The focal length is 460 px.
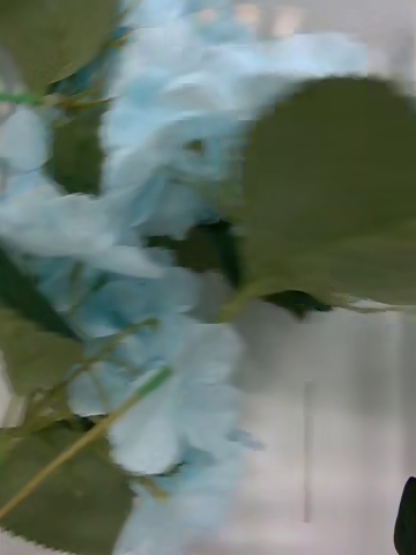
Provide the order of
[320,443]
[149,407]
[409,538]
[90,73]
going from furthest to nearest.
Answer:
[320,443], [90,73], [149,407], [409,538]

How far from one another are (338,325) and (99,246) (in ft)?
0.501

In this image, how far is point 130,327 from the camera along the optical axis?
0.699ft

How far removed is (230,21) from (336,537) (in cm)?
28.0

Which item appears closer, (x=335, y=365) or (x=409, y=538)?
(x=409, y=538)

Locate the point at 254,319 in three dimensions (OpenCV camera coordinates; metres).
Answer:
(0.027, 0.025, 0.268)

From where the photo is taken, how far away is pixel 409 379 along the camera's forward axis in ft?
0.905

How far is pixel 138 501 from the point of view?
19.8 centimetres

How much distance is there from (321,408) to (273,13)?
0.762 ft

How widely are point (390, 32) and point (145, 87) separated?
17.9 centimetres

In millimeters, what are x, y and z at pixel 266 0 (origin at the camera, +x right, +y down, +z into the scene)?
(33, -157, 252)

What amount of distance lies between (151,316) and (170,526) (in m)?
0.093

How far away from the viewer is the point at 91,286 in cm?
21.6

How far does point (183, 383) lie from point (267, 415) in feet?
0.264

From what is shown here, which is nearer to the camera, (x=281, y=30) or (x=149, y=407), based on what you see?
(x=149, y=407)

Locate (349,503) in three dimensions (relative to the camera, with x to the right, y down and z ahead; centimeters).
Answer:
(7.9, 12.7, 25.6)

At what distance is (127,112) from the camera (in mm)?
191

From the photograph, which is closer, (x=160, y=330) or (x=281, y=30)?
(x=160, y=330)

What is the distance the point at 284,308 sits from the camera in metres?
0.270

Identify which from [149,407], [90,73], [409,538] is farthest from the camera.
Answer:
[90,73]

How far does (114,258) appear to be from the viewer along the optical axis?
193 millimetres

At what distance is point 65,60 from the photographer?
0.707 ft

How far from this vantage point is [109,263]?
19.4 cm
